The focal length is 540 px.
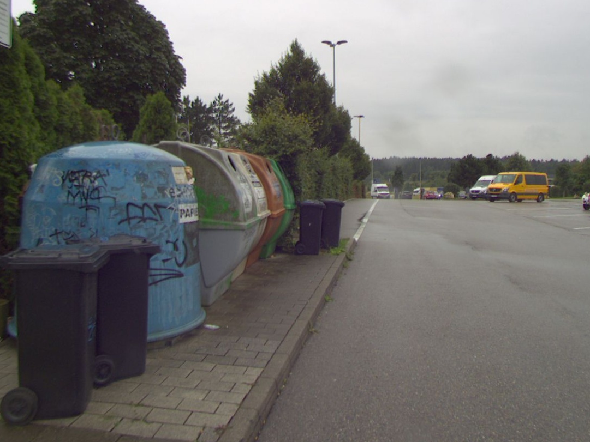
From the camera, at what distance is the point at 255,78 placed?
2039 centimetres

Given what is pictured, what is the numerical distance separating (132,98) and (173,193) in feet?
26.0

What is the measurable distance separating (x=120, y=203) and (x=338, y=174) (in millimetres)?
27347

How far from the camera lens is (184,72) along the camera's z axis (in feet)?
42.7

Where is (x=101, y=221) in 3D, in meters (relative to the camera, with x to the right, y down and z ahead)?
(-1.47, 0.00, 4.11)

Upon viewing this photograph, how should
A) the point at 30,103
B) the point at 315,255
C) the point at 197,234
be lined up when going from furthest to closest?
the point at 315,255 → the point at 30,103 → the point at 197,234

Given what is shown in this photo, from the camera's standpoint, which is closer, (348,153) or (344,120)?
(344,120)

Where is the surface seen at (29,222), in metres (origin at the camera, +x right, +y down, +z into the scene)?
(-2.13, 0.01, 4.33)

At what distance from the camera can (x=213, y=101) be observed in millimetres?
63430

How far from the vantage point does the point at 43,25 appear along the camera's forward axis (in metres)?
5.22

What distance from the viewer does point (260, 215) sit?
21.5 ft

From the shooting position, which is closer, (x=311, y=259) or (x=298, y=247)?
(x=311, y=259)

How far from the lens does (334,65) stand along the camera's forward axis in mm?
36438

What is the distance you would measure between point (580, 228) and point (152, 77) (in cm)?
1281

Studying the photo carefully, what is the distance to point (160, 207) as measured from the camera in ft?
14.0

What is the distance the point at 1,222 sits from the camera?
203 inches

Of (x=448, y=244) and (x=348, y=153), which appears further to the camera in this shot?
(x=348, y=153)

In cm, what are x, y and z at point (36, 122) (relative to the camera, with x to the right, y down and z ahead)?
(-271, -99, 559)

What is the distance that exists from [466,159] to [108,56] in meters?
55.1

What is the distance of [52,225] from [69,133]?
2373mm

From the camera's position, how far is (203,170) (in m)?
5.62

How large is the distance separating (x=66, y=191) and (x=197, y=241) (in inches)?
66.9

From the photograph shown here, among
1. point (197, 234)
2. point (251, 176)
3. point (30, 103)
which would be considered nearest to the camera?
point (197, 234)
